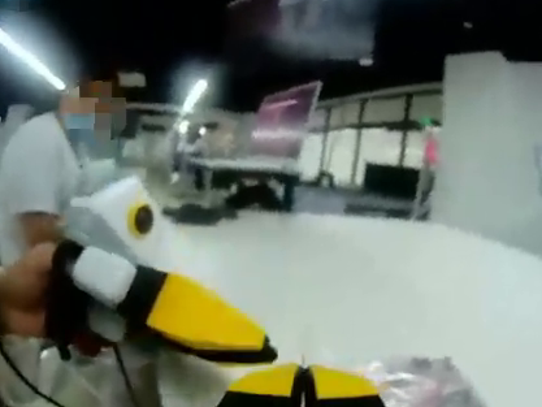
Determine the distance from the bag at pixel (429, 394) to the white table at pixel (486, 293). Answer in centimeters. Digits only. 33
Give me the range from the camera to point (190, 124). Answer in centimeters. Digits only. 475
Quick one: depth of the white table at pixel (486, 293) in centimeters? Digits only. 31
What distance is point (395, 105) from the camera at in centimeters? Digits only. 363
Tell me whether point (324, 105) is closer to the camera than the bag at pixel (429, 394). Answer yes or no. no
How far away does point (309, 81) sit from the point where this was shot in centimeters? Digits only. 76
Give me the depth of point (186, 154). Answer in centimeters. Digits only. 475
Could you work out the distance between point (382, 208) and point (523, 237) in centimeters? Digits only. 146
